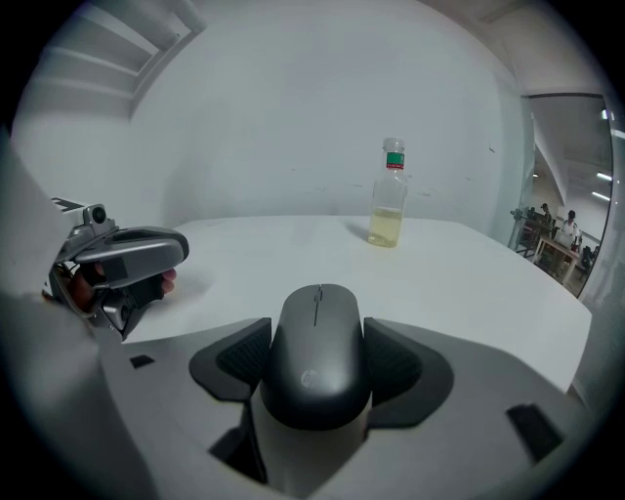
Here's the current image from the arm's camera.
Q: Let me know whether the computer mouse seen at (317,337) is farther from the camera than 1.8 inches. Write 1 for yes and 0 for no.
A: 1
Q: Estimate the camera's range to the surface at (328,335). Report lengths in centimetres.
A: I'd say 8.0 centimetres.
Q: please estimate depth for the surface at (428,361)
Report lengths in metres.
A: 0.039 metres, roughly.
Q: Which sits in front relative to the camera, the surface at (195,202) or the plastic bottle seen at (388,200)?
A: The plastic bottle seen at (388,200) sits closer.
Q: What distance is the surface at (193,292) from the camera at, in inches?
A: Looks like 6.3 inches.
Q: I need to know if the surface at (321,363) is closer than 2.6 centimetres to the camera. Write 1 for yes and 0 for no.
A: 0
